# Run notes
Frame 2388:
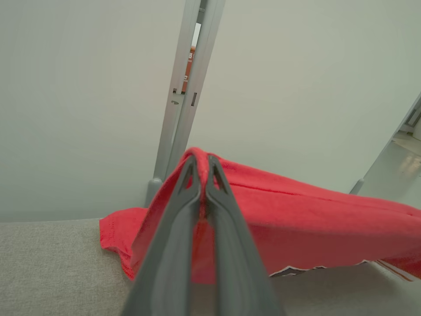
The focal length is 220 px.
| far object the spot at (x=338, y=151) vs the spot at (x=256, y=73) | The spot at (x=338, y=151). |
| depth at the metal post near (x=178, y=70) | 47.2 cm. |
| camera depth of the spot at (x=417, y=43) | 67.4 cm. |
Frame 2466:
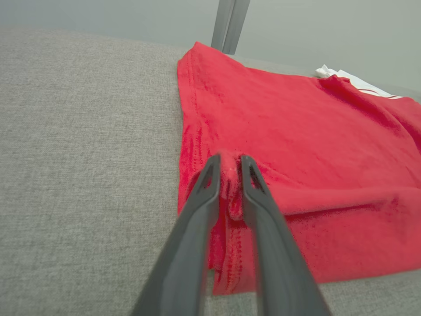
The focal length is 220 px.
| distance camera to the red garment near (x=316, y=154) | 19.2 cm. |
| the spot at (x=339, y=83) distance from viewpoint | 27.6 cm. |
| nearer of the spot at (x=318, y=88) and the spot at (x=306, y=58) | The spot at (x=318, y=88). |
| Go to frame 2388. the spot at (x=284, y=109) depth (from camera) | 63.0 cm. |
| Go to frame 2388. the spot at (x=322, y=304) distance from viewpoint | 28.1 cm. |
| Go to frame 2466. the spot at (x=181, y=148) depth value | 16.4 cm. |
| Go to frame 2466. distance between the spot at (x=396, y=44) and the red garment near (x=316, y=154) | 80.5 cm. |
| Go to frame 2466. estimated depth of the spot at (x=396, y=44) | 65.1 cm. |
